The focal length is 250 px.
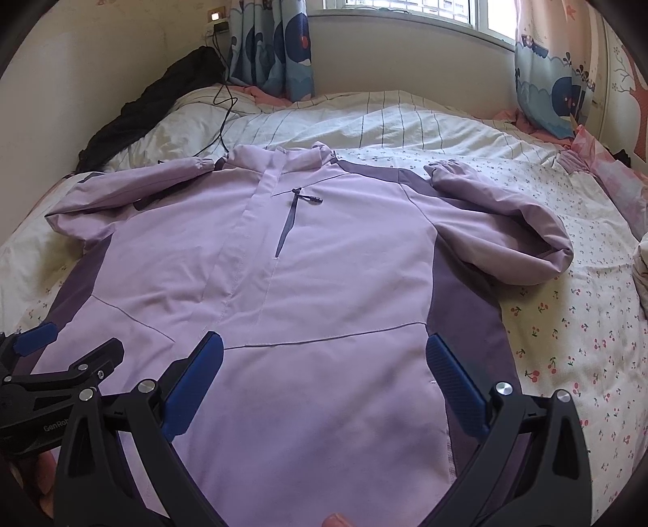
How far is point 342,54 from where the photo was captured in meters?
0.712

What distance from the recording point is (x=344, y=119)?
0.618 m

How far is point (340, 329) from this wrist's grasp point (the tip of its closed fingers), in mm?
54

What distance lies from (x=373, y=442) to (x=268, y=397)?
74mm

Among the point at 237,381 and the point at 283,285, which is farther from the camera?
the point at 283,285

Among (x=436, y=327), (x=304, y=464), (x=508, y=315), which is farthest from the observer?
(x=508, y=315)

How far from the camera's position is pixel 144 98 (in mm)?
560

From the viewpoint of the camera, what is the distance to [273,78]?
73.8 cm

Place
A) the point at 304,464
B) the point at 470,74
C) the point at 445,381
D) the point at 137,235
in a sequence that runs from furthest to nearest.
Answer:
the point at 470,74
the point at 137,235
the point at 304,464
the point at 445,381

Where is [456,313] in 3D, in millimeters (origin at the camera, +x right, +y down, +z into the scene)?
(114, 43, 187)

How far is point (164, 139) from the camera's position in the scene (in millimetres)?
548

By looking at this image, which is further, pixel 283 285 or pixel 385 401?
pixel 283 285

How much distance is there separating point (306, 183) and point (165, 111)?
0.675 metres

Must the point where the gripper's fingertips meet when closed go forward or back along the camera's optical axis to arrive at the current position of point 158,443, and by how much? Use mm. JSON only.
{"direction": "back", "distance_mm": 89}

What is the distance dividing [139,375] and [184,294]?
9.5cm

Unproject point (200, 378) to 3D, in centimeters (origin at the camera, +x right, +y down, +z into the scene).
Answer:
(-4.8, 4.5, 8.3)

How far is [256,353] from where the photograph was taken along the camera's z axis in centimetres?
17.2

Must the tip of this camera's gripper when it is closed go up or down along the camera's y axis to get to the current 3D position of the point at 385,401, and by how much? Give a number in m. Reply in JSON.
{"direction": "down", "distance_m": 0.052}

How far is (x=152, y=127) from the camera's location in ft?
1.879

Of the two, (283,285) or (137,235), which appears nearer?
(283,285)

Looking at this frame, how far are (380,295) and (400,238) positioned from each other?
7.8 centimetres

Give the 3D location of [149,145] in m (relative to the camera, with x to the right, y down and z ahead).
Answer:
(-0.507, -0.345, 0.539)

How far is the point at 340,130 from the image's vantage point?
22.54 inches

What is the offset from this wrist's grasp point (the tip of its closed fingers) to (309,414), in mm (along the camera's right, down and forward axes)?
(-9, 58, 7)

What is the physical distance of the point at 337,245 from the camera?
255 mm

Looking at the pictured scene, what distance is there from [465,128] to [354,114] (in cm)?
34.2

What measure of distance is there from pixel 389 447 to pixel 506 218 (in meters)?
0.294
